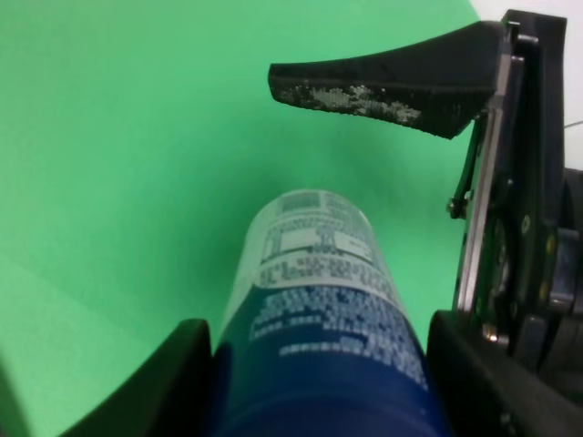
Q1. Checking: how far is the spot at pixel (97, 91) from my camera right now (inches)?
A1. 13.9 in

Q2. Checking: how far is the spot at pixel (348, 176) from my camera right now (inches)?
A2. 17.4 in

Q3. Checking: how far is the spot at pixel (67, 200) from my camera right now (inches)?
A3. 13.3 in

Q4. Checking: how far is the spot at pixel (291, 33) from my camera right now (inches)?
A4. 16.8 in

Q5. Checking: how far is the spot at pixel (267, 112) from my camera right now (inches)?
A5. 16.2 in

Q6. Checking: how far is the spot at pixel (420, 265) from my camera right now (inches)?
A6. 18.4 in

